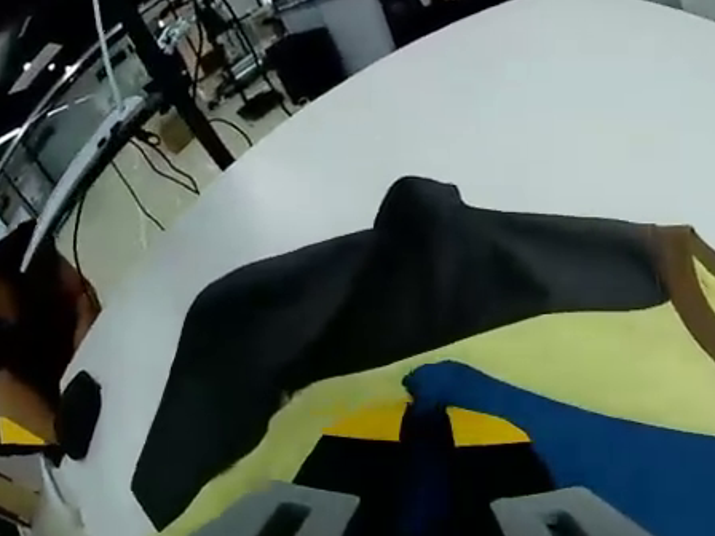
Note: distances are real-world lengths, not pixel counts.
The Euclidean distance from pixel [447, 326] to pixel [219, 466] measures 14.0 centimetres.
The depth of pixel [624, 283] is 11.7 centimetres.
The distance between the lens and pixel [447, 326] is 14.3 centimetres.
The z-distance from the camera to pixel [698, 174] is 12.8 centimetres.
